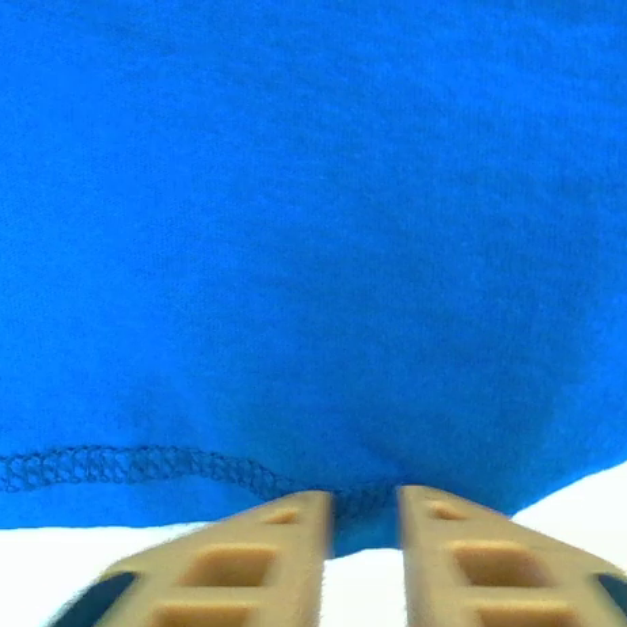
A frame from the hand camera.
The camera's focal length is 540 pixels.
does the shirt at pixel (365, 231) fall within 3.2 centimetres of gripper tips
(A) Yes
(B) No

B

